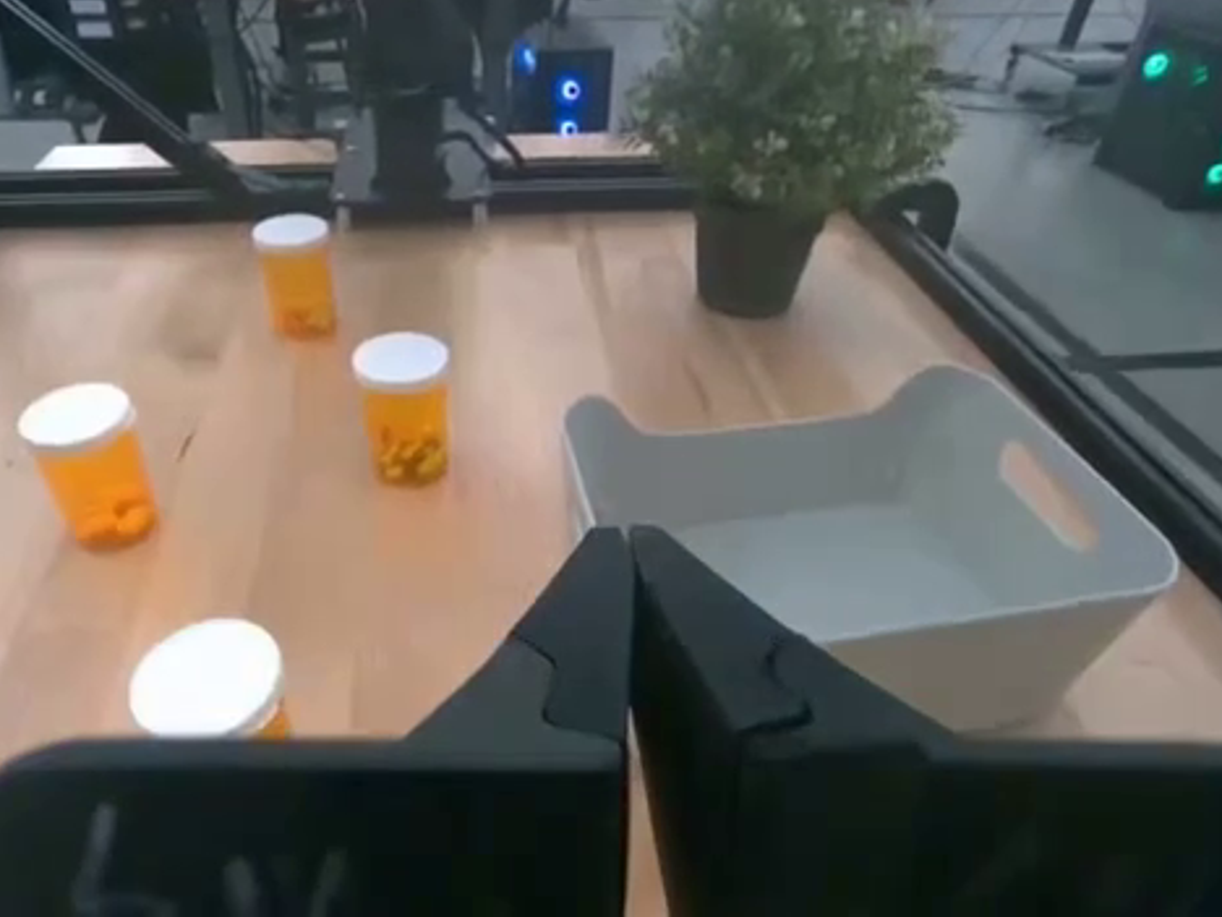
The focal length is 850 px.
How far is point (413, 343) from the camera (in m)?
0.41
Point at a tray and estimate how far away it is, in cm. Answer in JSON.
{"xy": [862, 515], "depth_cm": 41.0}
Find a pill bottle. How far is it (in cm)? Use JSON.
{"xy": [79, 419], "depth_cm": 36.3}
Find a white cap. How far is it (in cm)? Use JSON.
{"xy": [207, 683], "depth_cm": 25.7}
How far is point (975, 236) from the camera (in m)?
3.06
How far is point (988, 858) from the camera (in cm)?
3.4
